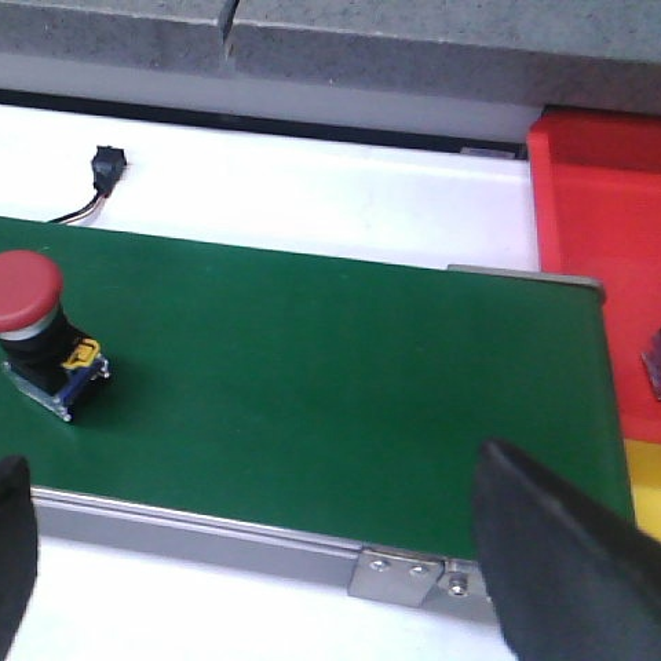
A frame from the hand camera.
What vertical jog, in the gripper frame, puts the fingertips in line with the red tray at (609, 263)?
down 5.3 centimetres
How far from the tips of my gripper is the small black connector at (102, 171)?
40.9 centimetres
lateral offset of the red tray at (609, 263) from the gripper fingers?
right 22.8 centimetres
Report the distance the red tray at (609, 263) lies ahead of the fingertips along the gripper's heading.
32.8 centimetres
